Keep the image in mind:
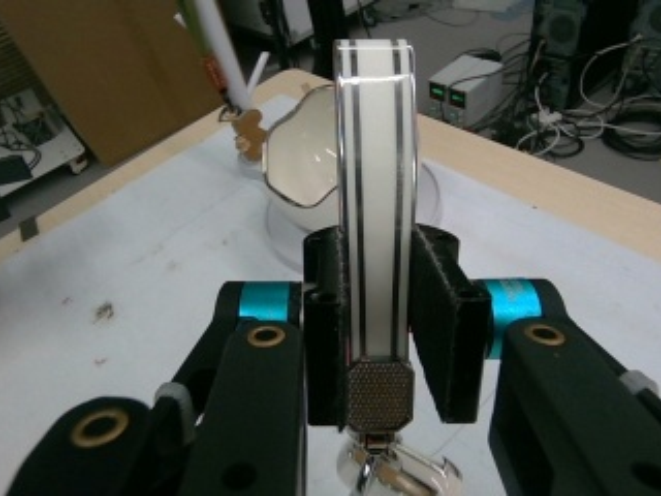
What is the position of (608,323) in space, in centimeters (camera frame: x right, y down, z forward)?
(19.2, 5.2, 30.8)

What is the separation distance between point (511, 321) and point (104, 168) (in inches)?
80.38

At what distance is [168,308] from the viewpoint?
1.316 ft

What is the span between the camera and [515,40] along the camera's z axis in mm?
1907

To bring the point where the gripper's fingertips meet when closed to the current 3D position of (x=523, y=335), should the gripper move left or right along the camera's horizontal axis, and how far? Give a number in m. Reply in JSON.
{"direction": "right", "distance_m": 0.021}

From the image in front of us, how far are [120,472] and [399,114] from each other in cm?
7.5

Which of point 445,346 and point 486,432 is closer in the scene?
point 445,346

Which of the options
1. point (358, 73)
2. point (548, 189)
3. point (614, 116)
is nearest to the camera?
point (358, 73)

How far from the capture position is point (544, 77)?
148.2 centimetres

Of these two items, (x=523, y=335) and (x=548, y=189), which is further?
(x=548, y=189)

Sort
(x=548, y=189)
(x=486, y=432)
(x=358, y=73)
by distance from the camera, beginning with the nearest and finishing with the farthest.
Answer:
(x=358, y=73) → (x=486, y=432) → (x=548, y=189)

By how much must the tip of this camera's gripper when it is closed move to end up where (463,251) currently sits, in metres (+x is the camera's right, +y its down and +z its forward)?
(0.103, -0.004, 0.265)

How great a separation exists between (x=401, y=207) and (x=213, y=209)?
41.5 centimetres

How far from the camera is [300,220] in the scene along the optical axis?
36.2cm

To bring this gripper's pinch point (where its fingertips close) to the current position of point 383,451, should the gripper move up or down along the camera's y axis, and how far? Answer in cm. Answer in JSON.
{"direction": "down", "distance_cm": 4.2}

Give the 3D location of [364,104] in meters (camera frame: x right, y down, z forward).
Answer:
(0.007, -0.029, 0.089)

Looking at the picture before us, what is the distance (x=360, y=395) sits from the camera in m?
0.10

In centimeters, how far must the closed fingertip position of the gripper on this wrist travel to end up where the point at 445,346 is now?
3.7

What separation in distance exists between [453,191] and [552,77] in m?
1.30

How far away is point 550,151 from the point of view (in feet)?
4.54

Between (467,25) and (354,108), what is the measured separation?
7.634 feet

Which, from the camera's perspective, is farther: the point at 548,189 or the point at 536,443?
the point at 548,189

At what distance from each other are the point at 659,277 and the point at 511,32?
1981mm

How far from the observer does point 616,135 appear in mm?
1371

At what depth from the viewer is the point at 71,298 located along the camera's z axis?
435 mm

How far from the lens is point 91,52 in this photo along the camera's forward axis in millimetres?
1624

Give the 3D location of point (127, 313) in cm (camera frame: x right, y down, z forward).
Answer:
(-18.5, 5.9, 40.7)
